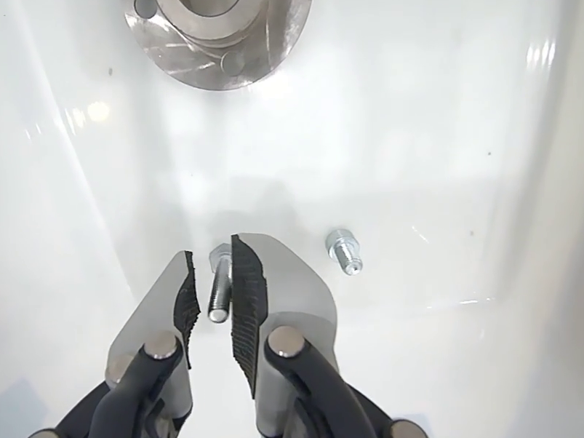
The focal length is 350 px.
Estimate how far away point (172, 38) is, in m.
0.10
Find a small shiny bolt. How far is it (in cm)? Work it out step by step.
Location: (342, 247)
Edge pixels: (332, 230), (359, 272)
Apparent size = √((359 − 332)² + (272 − 230)²) = 50 px
Physical size ≈ 2.1 cm
Depth = focal length × physical size / apparent size = 350 × 2.1 / 50 = 14.7 cm
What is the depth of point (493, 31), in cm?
10.7
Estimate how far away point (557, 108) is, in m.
0.12
